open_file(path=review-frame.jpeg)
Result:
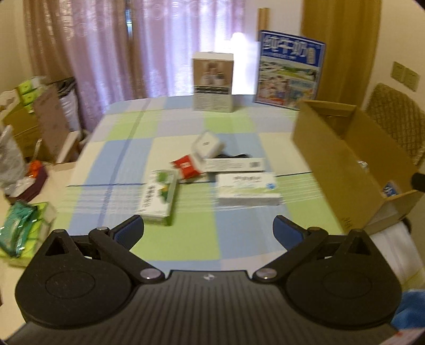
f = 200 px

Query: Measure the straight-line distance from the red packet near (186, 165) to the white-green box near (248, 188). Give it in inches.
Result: 5.4 inches
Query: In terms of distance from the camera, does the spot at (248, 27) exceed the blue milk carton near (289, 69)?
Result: Yes
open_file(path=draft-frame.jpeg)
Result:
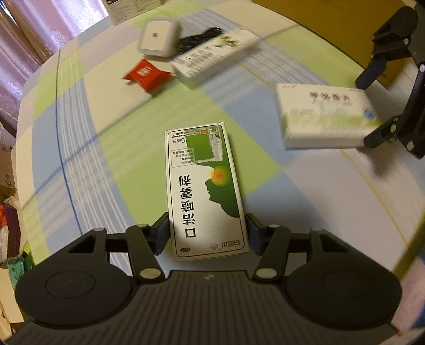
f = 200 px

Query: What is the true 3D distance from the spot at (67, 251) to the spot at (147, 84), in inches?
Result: 8.4 inches
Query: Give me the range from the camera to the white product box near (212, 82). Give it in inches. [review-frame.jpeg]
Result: 22.0 inches
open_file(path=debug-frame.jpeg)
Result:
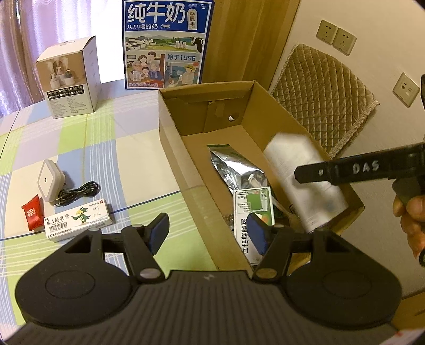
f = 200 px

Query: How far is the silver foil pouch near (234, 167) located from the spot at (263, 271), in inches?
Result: 11.3 inches
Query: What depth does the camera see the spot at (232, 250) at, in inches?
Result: 7.4 inches
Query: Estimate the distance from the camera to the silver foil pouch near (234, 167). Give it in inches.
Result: 13.6 inches
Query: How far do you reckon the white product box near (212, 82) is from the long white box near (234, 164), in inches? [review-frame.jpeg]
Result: 12.0 inches
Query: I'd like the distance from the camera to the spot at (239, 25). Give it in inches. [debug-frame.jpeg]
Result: 22.6 inches
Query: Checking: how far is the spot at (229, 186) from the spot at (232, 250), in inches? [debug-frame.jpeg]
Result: 6.6 inches
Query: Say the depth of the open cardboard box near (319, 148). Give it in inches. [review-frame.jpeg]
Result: 15.1 inches
